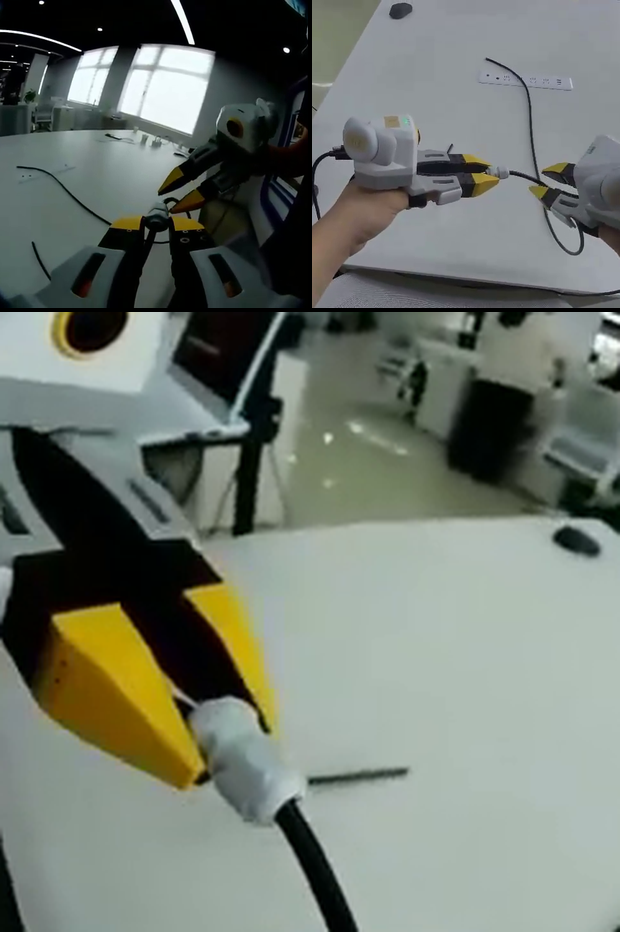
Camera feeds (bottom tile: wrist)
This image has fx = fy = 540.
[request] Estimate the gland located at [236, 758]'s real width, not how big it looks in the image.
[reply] 1.6 centimeters.
